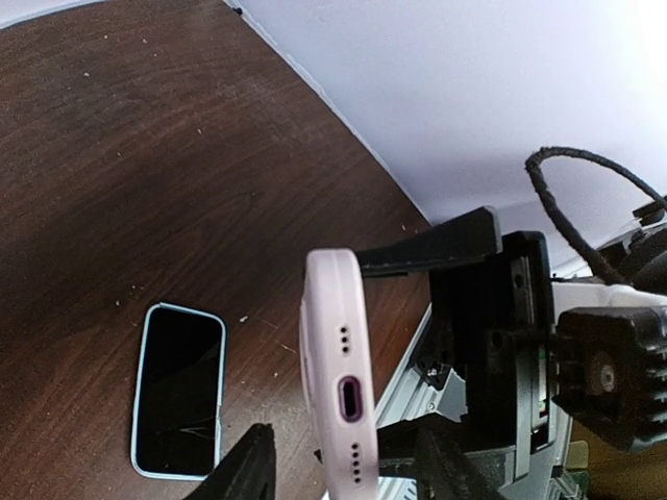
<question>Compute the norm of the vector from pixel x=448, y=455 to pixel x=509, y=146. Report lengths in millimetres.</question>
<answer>555 mm or so.</answer>
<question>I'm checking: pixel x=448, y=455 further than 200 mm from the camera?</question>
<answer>Nope</answer>
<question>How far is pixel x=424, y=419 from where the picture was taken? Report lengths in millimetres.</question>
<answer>The depth is 163 mm.</answer>
